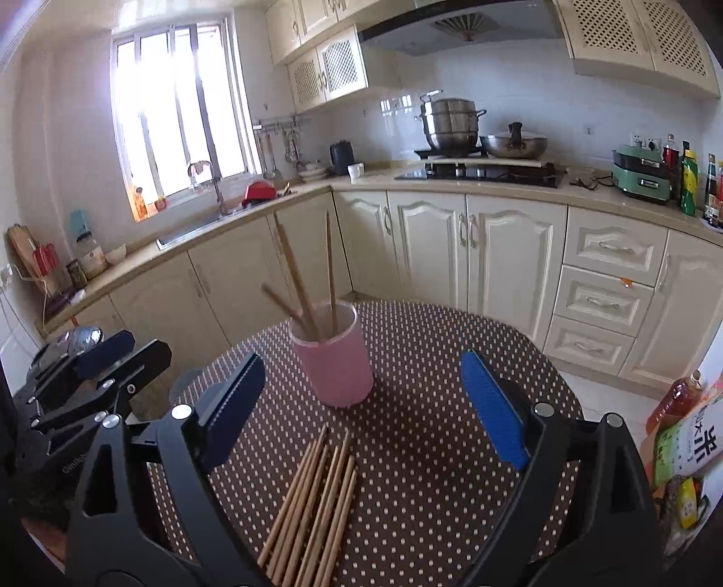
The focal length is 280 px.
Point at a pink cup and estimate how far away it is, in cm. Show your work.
Pixel: (337, 370)
Opposite edges: (303, 368), (365, 346)
Span in pixels = √((365 − 303)² + (368 − 346)²) = 66 px
Physical span ≈ 7.7 cm
Distance = focal length × physical span ÷ span in pixels = 280 × 7.7 ÷ 66 = 32.7 cm
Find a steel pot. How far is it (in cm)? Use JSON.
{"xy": [515, 145], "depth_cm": 89.4}
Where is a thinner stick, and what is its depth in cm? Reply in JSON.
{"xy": [294, 482], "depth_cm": 23.3}
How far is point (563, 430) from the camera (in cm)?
5.7
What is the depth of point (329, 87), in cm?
151.8
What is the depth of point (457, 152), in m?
1.172
